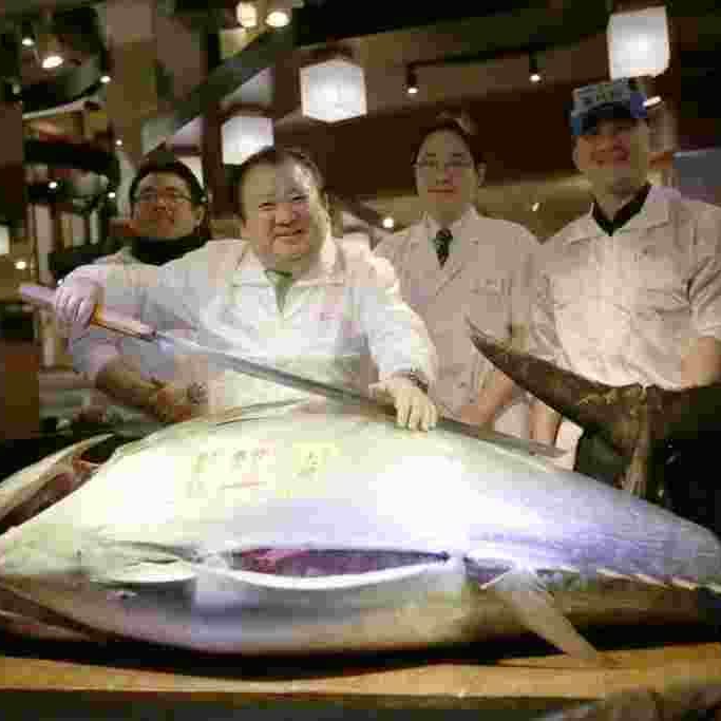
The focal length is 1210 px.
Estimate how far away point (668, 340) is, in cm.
248.7
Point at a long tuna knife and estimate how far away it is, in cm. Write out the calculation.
Location: (273, 374)
Endpoints: (19, 291), (564, 452)
Span in the image = sqrt((564 - 19)^2 + (452 - 291)^2) = 568 px
Physical span: about 119.0 cm
Distance from the camera = focal length * physical span / span in the image = 1210 * 119.0 / 568 = 253.5 cm
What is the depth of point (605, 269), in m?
2.532
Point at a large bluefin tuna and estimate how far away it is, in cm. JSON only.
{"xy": [335, 532], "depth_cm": 215.0}
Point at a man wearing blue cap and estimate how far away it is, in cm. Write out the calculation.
Location: (634, 274)
Endpoints: (622, 472), (625, 80)
Span in the image = sqrt((625 - 622)^2 + (472 - 80)^2) = 392 px
Physical span: about 81.1 cm
Distance from the camera = focal length * physical span / span in the image = 1210 * 81.1 / 392 = 250.3 cm
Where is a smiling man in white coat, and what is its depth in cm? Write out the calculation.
Location: (281, 298)
Endpoints: (64, 284), (431, 343)
Span in the image = sqrt((431 - 64)^2 + (343 - 284)^2) = 372 px
Physical span: about 79.4 cm
Distance from the camera = focal length * physical span / span in the image = 1210 * 79.4 / 372 = 258.3 cm
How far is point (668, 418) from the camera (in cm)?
232.3
